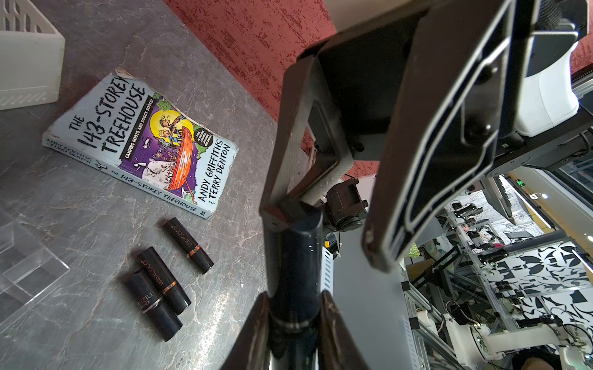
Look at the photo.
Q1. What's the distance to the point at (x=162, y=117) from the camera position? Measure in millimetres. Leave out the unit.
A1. 312

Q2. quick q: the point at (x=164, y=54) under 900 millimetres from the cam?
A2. yes

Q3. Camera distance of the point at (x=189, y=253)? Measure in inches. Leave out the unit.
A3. 10.7

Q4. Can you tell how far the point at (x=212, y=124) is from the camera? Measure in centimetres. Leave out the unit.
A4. 43.0

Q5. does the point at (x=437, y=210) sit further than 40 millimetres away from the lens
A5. yes

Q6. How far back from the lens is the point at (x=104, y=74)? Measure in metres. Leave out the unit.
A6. 0.313

